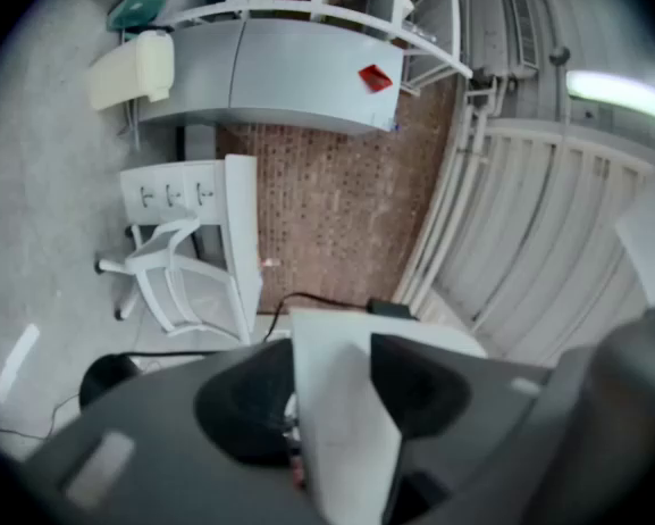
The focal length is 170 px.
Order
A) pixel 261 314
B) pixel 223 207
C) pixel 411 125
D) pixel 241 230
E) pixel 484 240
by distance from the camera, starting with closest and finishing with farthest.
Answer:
pixel 223 207
pixel 241 230
pixel 411 125
pixel 484 240
pixel 261 314

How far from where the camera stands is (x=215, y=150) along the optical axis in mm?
1071

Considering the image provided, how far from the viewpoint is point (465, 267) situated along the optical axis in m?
1.558

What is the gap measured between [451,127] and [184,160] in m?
2.502

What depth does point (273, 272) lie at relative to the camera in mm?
1816

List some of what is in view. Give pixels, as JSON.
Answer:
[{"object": "white wall", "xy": [330, 360]}]

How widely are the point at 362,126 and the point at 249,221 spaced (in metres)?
0.939

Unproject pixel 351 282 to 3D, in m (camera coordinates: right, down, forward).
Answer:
(0.291, 0.245, 2.069)

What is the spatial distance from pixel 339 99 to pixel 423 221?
1.568 m

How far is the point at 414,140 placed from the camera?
49.47 inches

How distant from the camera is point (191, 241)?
89.6 centimetres

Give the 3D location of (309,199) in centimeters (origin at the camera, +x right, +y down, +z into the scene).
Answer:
(-16.3, -56.2, 145.5)

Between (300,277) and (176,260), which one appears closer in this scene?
(176,260)

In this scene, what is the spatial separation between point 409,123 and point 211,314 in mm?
2040

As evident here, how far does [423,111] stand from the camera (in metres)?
1.107

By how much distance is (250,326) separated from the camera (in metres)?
1.206

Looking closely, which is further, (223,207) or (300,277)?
(300,277)

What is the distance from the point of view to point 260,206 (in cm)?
141.6
